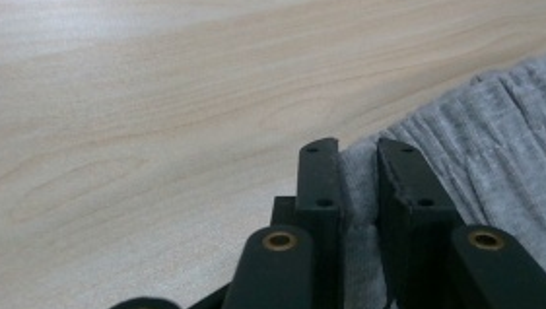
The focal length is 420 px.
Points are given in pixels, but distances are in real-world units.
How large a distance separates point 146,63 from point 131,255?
0.222 feet

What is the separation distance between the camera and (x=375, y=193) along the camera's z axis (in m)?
0.104

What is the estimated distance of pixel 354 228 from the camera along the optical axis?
10.1 cm

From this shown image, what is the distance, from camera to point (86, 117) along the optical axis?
0.141m

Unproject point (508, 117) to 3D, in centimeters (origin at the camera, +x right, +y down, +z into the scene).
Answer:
(7.3, -1.1, 12.3)

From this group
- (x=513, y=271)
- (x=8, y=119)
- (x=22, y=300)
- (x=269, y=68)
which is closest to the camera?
(x=513, y=271)

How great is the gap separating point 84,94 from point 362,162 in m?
0.094

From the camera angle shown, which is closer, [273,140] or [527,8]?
[273,140]

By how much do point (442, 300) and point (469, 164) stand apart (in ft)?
0.190

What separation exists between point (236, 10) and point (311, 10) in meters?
0.033

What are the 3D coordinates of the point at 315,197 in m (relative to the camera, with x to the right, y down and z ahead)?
(0.008, 0.008, 0.081)

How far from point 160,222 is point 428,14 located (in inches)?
5.91

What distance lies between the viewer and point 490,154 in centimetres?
12.0

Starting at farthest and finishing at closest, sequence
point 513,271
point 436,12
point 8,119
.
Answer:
point 436,12, point 8,119, point 513,271

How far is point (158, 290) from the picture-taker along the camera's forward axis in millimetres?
121

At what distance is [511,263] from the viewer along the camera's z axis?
0.060m

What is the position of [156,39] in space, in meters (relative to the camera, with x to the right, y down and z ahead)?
(-0.042, -0.042, 0.159)

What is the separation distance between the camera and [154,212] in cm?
13.0

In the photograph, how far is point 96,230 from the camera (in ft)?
0.412

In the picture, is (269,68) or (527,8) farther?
(527,8)

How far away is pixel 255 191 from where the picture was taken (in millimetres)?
138

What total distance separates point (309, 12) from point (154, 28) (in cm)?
6.4

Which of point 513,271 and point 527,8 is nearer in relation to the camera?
point 513,271
